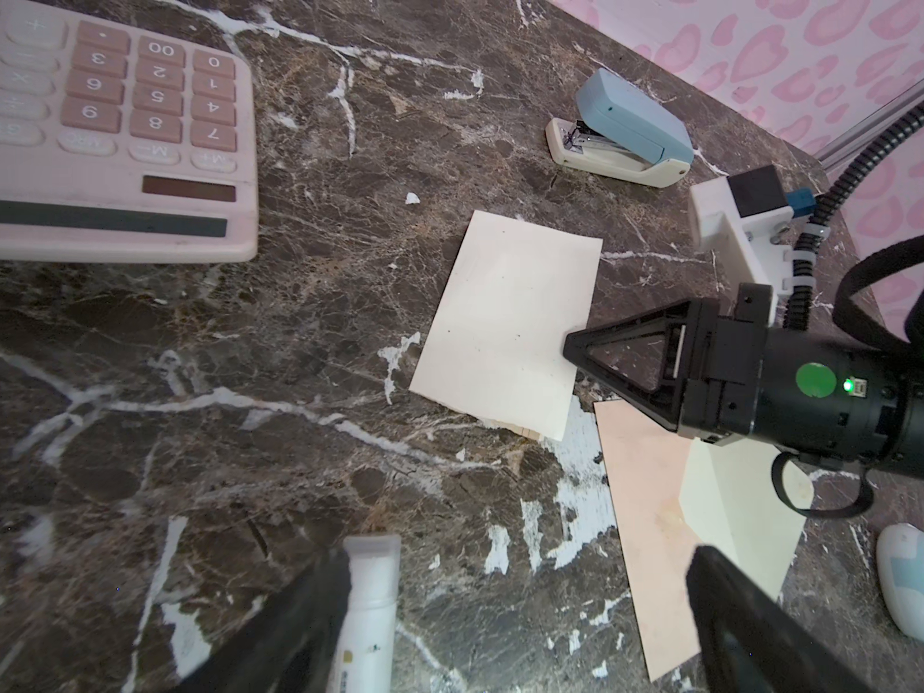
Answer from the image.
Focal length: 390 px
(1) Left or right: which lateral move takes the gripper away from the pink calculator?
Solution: right
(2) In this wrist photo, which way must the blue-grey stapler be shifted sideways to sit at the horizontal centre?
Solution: left
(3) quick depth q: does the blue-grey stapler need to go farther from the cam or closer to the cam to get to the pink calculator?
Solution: closer
